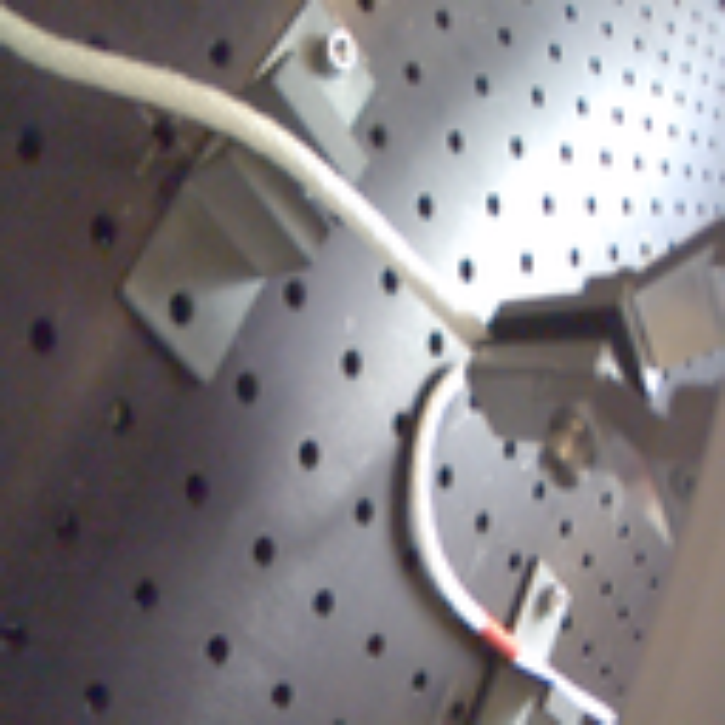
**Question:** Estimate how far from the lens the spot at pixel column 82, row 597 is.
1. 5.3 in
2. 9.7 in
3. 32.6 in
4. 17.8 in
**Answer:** 1

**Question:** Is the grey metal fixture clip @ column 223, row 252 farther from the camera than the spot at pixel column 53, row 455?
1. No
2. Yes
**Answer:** 2

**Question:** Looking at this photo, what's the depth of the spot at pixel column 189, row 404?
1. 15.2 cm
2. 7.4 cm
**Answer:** 1

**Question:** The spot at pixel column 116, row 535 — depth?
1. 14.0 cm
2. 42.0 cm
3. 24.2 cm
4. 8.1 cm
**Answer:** 1

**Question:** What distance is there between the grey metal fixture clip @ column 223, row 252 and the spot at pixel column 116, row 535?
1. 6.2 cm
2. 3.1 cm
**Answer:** 1

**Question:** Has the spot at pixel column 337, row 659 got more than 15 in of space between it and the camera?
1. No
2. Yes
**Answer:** 1

